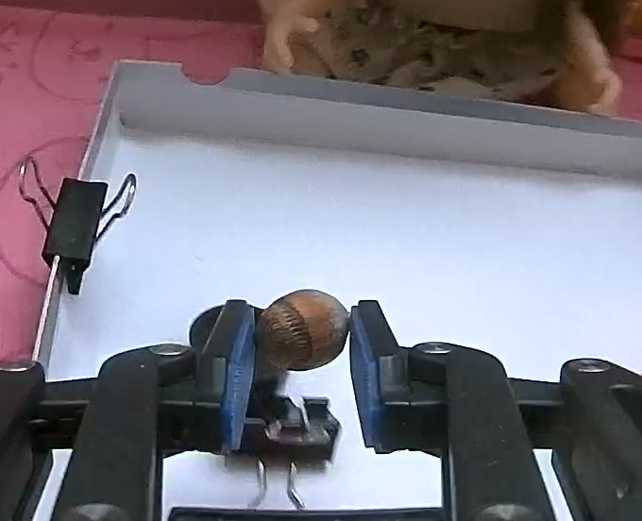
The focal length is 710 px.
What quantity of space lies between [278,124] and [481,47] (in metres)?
0.123

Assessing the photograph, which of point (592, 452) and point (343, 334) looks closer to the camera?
point (592, 452)

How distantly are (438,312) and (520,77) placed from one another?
152 millimetres

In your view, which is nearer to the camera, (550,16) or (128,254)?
(128,254)

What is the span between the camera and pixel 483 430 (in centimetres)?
8.3

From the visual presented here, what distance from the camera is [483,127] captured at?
1.010 ft

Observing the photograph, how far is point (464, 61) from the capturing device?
0.351 meters

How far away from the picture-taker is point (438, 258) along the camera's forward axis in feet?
0.920

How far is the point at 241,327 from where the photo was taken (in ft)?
0.428

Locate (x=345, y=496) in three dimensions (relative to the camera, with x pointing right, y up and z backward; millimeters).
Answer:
(8, -73, -209)

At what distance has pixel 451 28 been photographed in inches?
13.45

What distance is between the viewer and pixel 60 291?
20.9cm

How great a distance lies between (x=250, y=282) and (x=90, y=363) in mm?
68

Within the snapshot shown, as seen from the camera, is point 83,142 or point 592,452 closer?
point 592,452

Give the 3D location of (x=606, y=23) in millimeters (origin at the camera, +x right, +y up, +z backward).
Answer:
(156, 124, -345)

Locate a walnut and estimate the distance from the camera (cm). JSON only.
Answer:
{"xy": [301, 329], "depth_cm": 15.3}

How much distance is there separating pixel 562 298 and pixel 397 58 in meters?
0.154

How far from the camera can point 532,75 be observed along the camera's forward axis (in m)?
0.344
